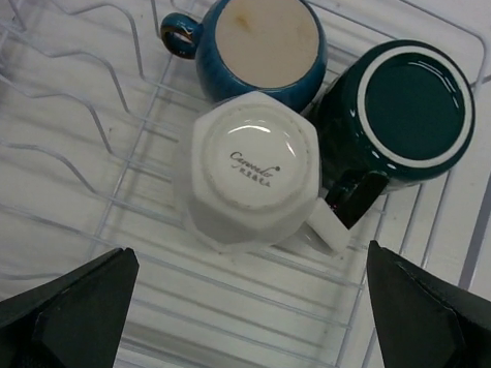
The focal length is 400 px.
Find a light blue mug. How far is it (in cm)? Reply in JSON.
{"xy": [258, 39], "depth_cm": 23.2}
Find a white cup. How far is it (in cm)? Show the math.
Location: (247, 160)
Edge pixels: (224, 103), (271, 244)
Size in the image = sqrt((271 - 224)**2 + (244 - 103)**2) = 149 px
Physical size ~ 6.7 cm
Distance from the camera = focal length * physical size / size in the image = 400 * 6.7 / 149 = 18.0 cm
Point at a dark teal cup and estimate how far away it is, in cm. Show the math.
Location: (392, 121)
Edge pixels: (353, 65), (420, 181)
Size in the image = sqrt((420 - 353)**2 + (181 - 65)**2) = 134 px
Physical size ~ 7.3 cm
Distance from the camera = focal length * physical size / size in the image = 400 * 7.3 / 134 = 21.8 cm
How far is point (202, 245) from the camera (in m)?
0.30
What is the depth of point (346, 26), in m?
0.33
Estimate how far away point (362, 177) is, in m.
0.23
